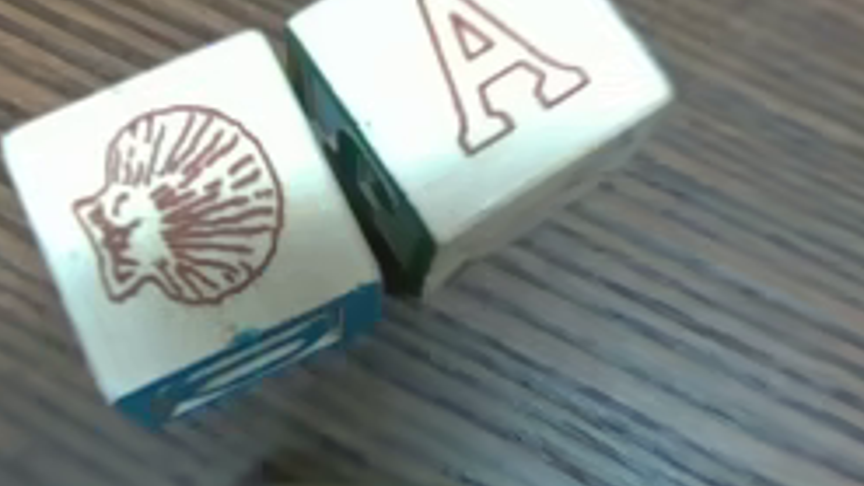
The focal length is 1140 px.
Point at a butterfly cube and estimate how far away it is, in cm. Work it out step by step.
Location: (201, 239)
Endpoints: (60, 290), (325, 172)
Span in pixels = √((325 − 60)² + (290 − 172)²) = 290 px
Real span ≈ 2.9 cm
Distance = focal length × real span / span in pixels = 1140 × 2.9 / 290 = 11.4 cm
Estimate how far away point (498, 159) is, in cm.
11.8
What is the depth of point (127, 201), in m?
0.115
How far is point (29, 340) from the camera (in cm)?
14.2
